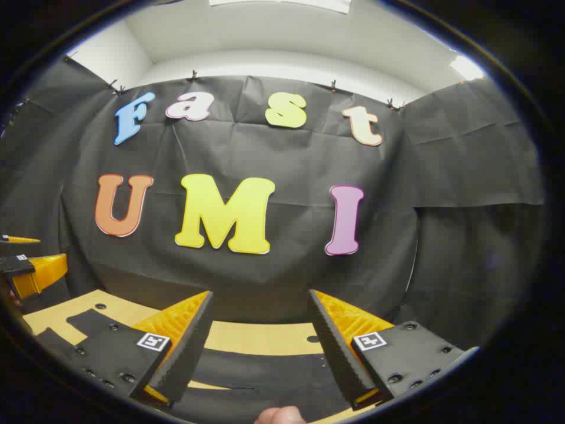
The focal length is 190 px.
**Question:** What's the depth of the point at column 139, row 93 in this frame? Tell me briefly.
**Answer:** 0.593 m, roughly.

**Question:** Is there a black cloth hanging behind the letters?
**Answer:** Yes, a black cloth hangs behind the letters.

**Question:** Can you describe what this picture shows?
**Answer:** A fisheye view past two black and orange gripper fingers shows colourful letters spelling "Fast UMI" on a black cloth backdrop.

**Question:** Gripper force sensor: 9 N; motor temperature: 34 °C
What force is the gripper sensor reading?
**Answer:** 9 N

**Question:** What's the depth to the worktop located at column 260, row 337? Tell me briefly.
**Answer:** Maybe 0.505 m.

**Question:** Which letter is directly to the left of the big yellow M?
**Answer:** The orange U is directly to the left of the M.

